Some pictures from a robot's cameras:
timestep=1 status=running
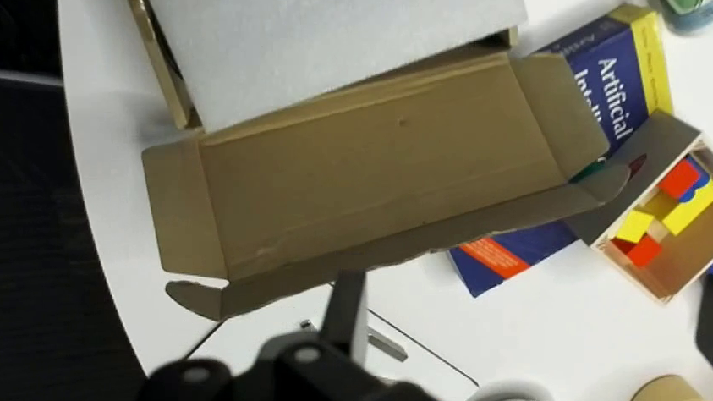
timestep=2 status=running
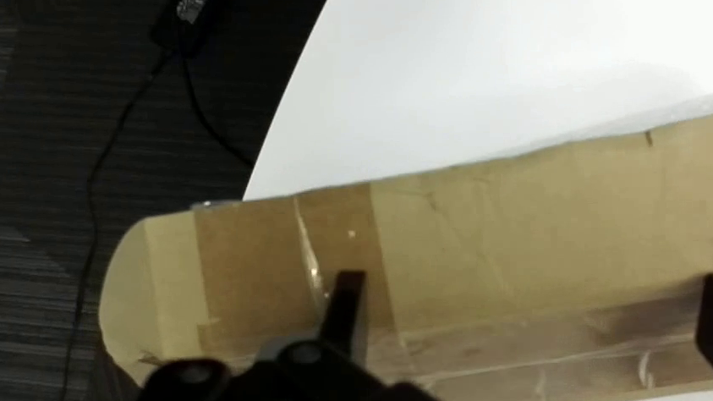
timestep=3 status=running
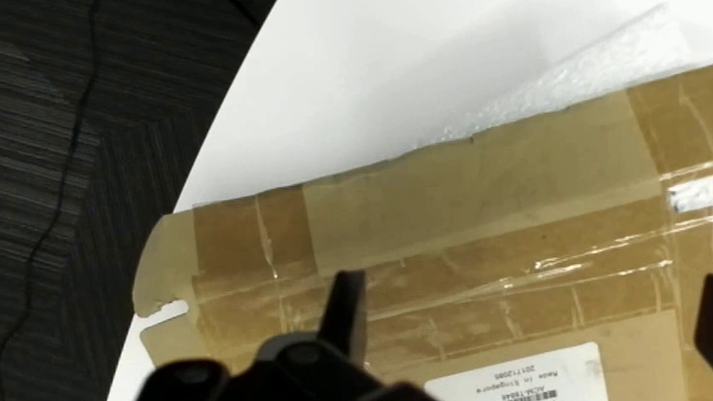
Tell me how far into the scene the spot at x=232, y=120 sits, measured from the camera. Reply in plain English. The depth at the spot at x=232, y=120 is 14.0 inches.
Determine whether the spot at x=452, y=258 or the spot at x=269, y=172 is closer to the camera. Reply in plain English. Looking at the spot at x=452, y=258 and the spot at x=269, y=172, what sits nearer the lens is the spot at x=452, y=258.
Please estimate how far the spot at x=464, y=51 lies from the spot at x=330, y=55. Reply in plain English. The estimated distance from the spot at x=330, y=55 to the spot at x=464, y=51 is 2.9 inches.
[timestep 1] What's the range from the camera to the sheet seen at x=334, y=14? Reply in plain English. Looking through the camera, the sheet seen at x=334, y=14 is about 16.2 inches away.
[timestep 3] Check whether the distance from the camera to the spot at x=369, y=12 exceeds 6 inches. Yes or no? Yes.
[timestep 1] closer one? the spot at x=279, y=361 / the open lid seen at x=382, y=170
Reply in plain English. Looking at the spot at x=279, y=361 and the open lid seen at x=382, y=170, what sits nearer the lens is the spot at x=279, y=361.
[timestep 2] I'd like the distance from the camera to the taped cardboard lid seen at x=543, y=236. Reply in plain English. The depth at the taped cardboard lid seen at x=543, y=236 is 6.2 inches.
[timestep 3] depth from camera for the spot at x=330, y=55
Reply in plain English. The picture puts the spot at x=330, y=55 at a depth of 13.6 inches.
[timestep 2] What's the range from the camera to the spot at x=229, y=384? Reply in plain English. The camera sees the spot at x=229, y=384 at a depth of 4.4 inches.
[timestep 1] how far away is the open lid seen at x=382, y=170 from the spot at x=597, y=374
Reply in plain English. Measured point to point, the spot at x=597, y=374 and the open lid seen at x=382, y=170 are 19.0 inches apart.
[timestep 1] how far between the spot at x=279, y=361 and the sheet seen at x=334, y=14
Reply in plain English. The sheet seen at x=334, y=14 lies at a distance from the spot at x=279, y=361 of about 13.1 inches.
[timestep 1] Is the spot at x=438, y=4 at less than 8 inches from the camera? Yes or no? No.
